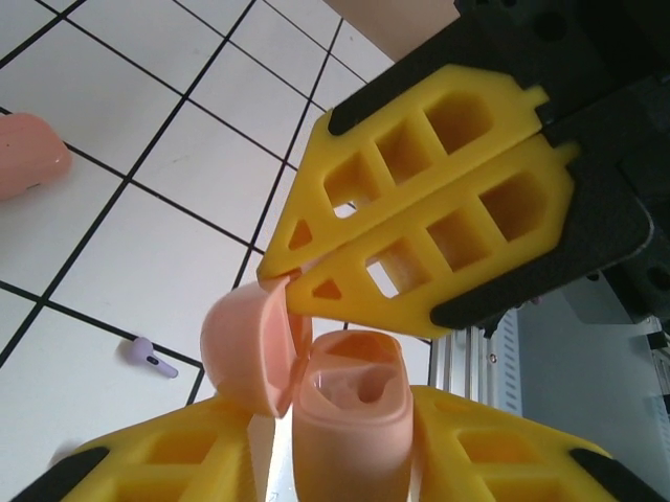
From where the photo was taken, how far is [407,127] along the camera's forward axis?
0.08m

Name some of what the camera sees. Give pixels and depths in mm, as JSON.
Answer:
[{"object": "lilac earbud", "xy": [147, 356], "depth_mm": 242}]

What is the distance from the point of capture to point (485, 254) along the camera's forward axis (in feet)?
0.25

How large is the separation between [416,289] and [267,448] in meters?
0.04

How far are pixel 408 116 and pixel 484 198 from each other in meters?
0.02

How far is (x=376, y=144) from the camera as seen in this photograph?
0.08 metres

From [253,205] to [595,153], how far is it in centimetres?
29.6

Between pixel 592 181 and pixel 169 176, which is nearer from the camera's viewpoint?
pixel 592 181

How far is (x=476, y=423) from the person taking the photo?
70mm

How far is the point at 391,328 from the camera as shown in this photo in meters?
0.08

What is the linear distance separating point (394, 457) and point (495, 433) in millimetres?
18

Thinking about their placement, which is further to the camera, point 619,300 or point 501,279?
point 619,300

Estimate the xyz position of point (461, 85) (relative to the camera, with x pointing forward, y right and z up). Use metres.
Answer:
(0.076, 0.024, 0.031)

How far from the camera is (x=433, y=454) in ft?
0.20

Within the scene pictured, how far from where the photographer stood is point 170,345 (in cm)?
26.2

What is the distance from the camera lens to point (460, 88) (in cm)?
7.6

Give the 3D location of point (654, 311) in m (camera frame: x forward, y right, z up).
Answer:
(0.103, 0.081, -0.015)
